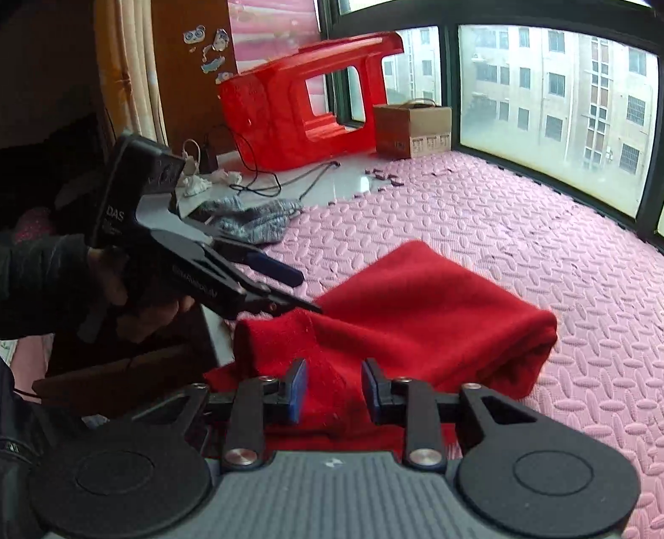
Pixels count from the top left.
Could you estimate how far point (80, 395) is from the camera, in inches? About 13.7 inches
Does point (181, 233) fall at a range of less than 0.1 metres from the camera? No
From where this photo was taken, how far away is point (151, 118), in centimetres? About 70.8 centimetres
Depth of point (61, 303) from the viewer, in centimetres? About 21.5 centimetres
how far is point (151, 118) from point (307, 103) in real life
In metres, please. About 0.565 metres
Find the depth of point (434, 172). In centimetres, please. About 65.0 centimetres
